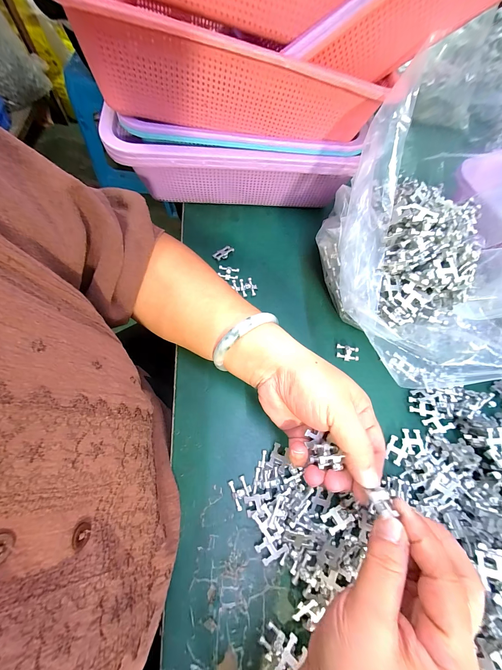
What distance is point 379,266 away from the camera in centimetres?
24.8

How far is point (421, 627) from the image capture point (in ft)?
0.44

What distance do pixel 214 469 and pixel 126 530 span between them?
0.08 m

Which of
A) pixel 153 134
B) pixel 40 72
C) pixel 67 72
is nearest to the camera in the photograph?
pixel 153 134

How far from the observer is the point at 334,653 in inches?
5.25

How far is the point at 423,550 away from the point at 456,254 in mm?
231

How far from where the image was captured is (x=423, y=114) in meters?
0.45

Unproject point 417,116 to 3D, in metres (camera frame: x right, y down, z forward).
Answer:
(0.288, -0.378, 0.451)

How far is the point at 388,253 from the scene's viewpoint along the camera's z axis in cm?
25.0

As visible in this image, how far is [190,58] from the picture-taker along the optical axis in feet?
0.66

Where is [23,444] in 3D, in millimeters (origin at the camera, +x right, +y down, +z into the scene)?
(-110, 53, 126)

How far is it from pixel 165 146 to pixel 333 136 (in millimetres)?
173

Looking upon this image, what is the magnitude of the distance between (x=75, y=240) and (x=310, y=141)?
0.801ft

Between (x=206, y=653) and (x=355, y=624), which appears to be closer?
(x=355, y=624)

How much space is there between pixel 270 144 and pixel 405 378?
0.932 ft

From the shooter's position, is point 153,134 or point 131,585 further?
point 153,134

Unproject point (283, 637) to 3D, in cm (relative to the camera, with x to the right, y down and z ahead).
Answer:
(2.4, 22.8, 19.7)

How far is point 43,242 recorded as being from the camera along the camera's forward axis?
6.38 inches

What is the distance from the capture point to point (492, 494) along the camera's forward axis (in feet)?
0.74

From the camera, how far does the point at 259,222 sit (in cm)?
34.9

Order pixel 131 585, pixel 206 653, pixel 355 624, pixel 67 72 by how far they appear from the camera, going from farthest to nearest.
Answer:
pixel 67 72 → pixel 206 653 → pixel 131 585 → pixel 355 624

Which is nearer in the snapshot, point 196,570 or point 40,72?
point 196,570

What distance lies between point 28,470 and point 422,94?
662mm
